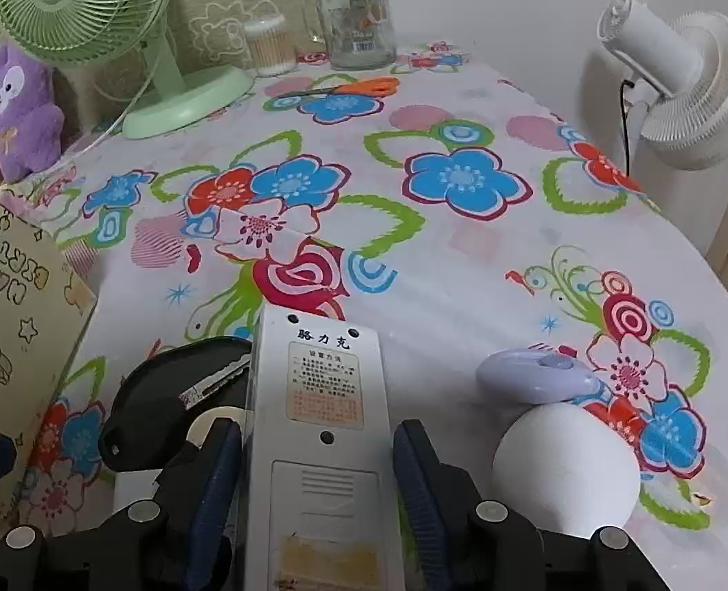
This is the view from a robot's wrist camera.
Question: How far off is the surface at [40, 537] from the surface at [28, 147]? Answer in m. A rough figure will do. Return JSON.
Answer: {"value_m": 0.58}

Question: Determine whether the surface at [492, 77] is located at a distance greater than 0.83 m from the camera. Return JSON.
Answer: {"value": false}

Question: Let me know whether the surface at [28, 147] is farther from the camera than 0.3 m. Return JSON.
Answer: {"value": true}

